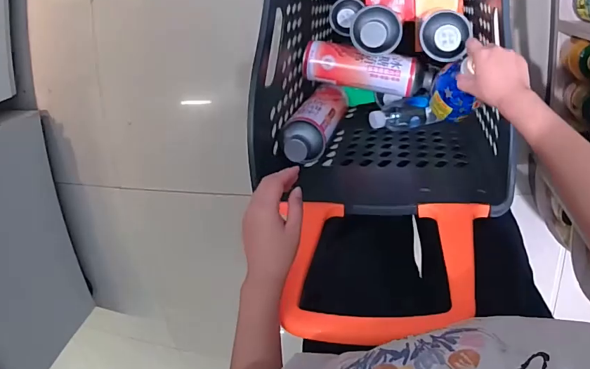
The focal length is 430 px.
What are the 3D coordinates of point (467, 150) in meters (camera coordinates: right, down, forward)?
(0.297, -0.058, 0.703)

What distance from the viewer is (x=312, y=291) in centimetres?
60.1

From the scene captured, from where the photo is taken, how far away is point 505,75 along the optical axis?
0.462 metres

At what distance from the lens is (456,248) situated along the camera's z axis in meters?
0.510

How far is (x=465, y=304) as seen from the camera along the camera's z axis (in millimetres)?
443

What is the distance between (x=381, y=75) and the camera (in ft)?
2.506

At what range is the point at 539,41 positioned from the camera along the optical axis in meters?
0.981

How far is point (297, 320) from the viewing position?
460 mm

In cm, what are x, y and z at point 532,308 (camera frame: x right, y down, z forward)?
(27.8, 16.2, 45.6)

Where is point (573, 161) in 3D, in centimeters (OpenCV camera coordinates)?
(26.5, -1.7, 35.0)

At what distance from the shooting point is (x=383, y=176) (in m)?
0.675

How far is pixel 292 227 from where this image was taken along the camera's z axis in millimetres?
474
